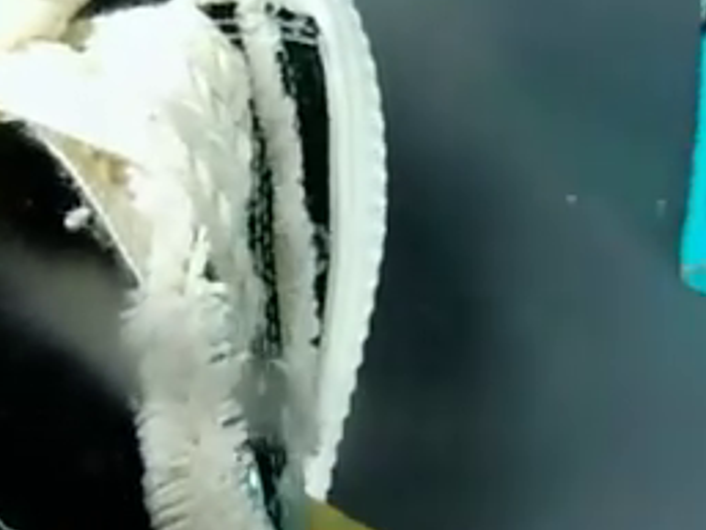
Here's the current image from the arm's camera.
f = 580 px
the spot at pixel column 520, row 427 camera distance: 21.9 centimetres
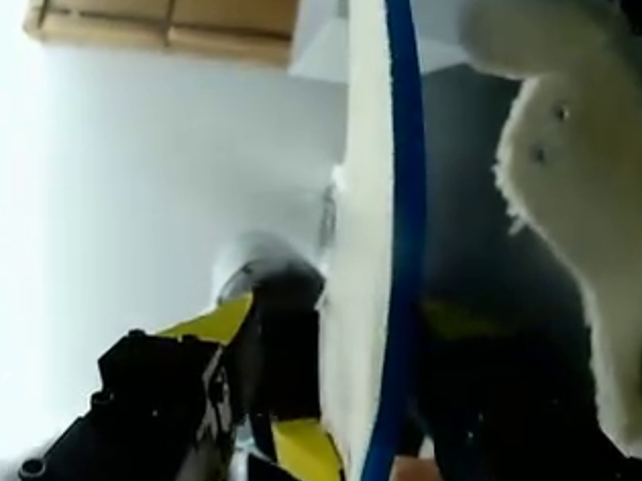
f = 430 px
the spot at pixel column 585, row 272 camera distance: 14.3 centimetres
